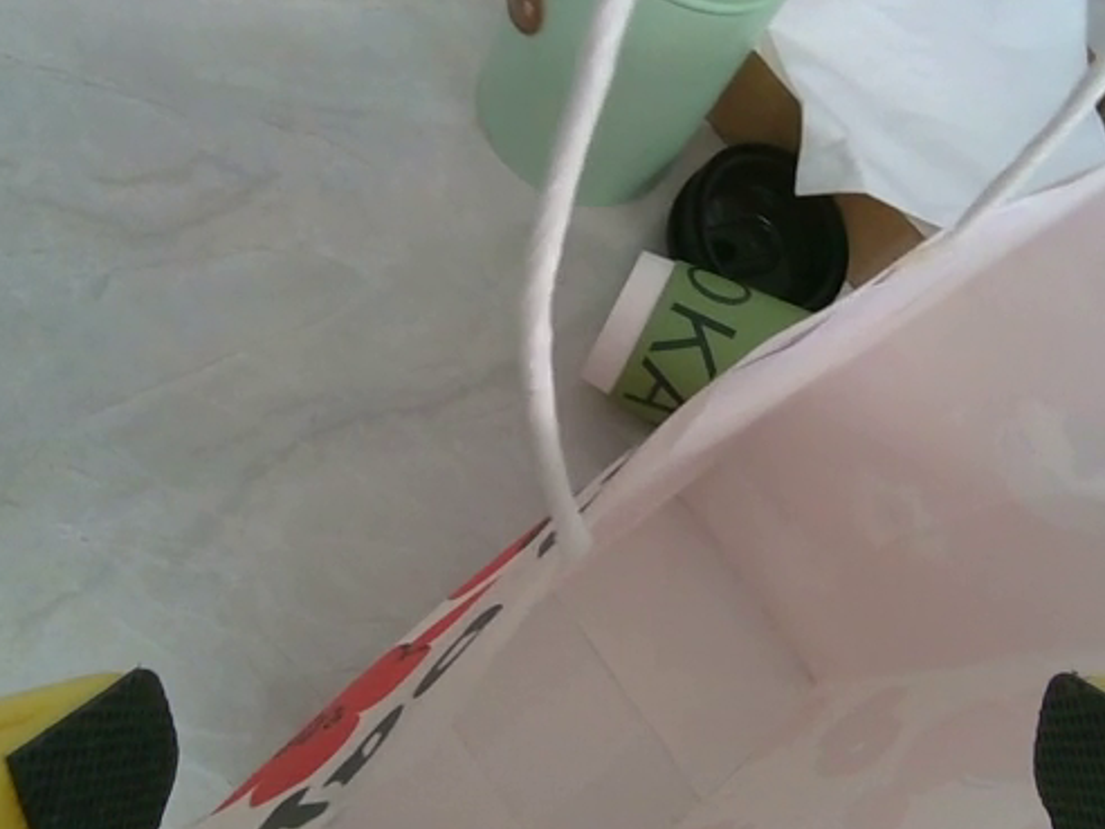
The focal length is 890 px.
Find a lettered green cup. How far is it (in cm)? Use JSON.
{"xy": [683, 324], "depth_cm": 34.5}
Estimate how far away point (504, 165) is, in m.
0.422
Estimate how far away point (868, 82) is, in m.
0.458
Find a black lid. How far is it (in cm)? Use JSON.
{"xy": [742, 228], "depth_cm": 43.1}
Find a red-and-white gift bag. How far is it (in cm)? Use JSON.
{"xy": [823, 504], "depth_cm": 33.4}
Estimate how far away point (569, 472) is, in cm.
38.1
